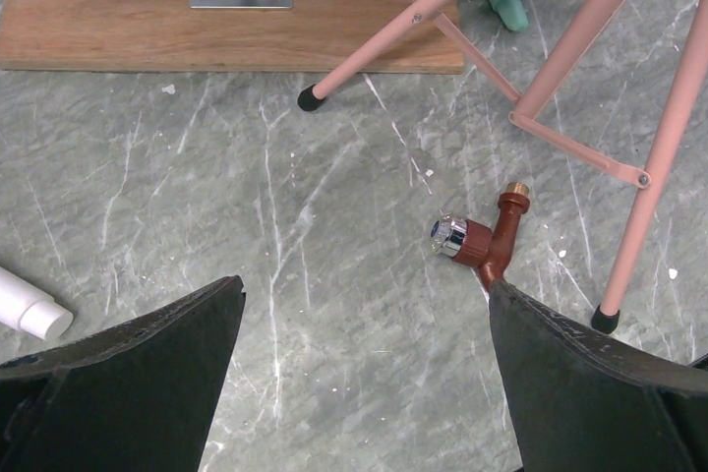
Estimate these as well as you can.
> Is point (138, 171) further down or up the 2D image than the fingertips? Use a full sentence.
Point (138, 171) is further up in the 2D image.
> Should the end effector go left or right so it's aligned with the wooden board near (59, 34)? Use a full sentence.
To bring the tool in line with the wooden board near (59, 34), nudge it left.
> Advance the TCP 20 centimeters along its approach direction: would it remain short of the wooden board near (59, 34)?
yes
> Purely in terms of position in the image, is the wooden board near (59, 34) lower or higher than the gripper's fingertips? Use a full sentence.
In the image, the wooden board near (59, 34) appears higher than the gripper's fingertips.
